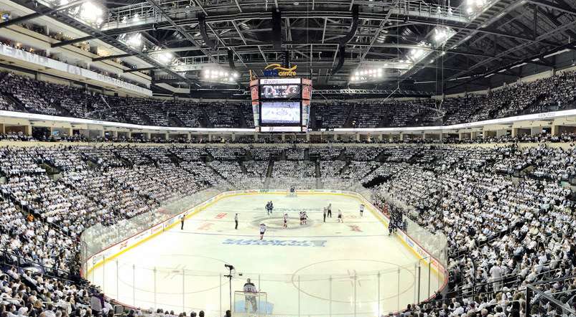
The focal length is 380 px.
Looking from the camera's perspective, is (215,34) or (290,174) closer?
(215,34)

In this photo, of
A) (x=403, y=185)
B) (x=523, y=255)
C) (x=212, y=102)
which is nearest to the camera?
(x=523, y=255)

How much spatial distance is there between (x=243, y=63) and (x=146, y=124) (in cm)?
2424

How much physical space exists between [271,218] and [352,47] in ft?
52.3

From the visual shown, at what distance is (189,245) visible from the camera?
23.2m

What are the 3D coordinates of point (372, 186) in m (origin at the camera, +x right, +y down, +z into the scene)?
(10.22, 3.49, 45.91)

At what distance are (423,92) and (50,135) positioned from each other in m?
52.7

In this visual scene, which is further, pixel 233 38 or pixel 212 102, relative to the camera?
pixel 212 102

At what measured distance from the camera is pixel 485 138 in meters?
47.3

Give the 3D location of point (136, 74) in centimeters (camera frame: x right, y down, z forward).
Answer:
(-1983, -1087, 4866)

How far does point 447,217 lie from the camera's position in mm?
23578

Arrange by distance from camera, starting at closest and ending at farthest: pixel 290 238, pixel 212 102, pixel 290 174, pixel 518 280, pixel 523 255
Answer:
pixel 518 280, pixel 523 255, pixel 290 238, pixel 290 174, pixel 212 102

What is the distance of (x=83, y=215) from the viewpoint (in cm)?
2284

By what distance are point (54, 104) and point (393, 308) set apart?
38571 mm

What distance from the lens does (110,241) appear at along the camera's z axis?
774 inches

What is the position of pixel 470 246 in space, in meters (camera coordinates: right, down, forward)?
(8.67, 4.22, 18.07)

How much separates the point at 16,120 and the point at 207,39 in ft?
77.5

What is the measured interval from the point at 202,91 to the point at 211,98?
2.45 metres

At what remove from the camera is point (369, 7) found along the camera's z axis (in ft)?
76.7

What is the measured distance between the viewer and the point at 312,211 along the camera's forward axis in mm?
35891

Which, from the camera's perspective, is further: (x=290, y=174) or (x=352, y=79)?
(x=290, y=174)

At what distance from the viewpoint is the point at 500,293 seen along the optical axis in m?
11.1

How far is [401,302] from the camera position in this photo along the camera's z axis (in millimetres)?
14774
